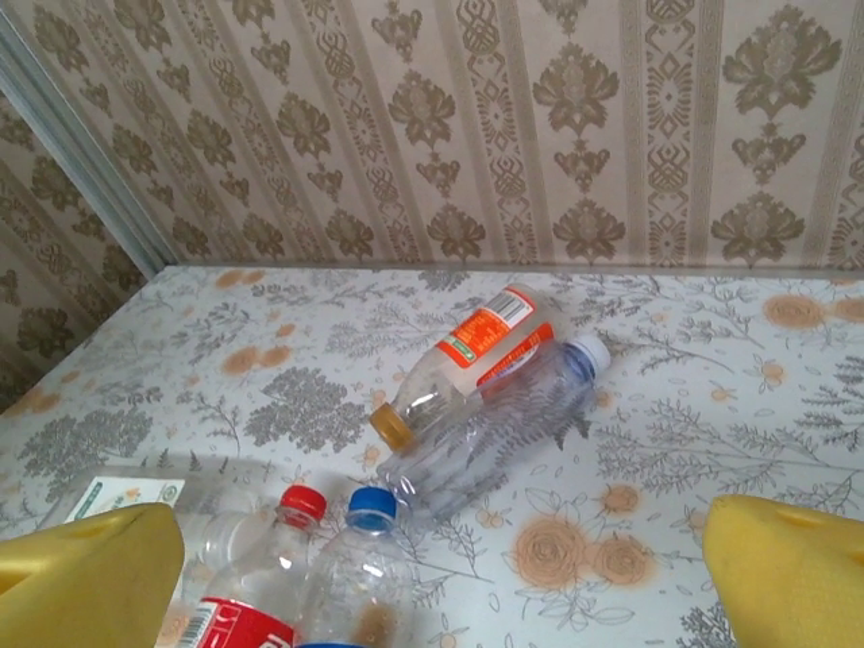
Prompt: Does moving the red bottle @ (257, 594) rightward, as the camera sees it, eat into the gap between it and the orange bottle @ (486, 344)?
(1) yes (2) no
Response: (1)

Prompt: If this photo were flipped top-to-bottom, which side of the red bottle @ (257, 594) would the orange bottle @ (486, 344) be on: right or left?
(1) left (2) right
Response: (2)

